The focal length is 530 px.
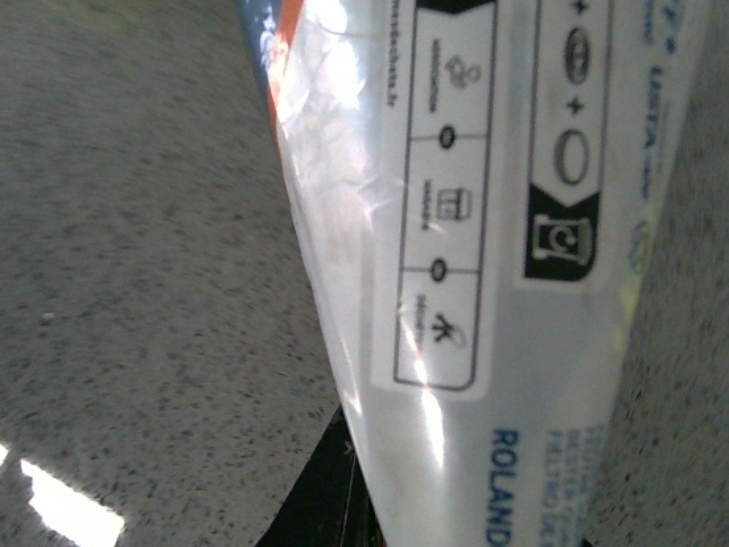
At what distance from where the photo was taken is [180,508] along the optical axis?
0.197 metres

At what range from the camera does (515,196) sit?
2.12 inches

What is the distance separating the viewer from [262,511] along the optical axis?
0.194 metres

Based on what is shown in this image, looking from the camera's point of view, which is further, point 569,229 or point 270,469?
point 270,469

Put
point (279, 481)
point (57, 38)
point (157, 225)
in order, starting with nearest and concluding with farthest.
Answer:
point (279, 481) → point (157, 225) → point (57, 38)

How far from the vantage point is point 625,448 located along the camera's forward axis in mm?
187

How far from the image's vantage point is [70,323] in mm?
218

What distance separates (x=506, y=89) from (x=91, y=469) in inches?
8.58

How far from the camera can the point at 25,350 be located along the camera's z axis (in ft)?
0.716

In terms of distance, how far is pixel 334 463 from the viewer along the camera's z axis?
7.6cm

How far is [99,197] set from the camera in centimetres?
23.2

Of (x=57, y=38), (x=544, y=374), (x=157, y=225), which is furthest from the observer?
(x=57, y=38)

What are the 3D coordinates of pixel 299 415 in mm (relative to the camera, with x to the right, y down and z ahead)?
(-25, 55, 200)

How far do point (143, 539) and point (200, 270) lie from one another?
0.109m

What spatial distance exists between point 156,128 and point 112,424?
0.426 feet

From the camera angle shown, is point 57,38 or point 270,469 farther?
point 57,38

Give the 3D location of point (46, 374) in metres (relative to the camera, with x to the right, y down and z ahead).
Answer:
(-0.135, 0.043, 0.215)

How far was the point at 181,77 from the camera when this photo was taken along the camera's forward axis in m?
0.239

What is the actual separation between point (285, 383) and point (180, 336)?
4.9 cm

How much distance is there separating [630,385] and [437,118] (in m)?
0.173

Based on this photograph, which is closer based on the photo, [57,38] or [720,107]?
[720,107]

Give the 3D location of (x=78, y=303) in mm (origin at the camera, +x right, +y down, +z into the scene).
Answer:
(-123, 13, 220)

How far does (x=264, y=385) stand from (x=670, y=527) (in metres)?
0.153
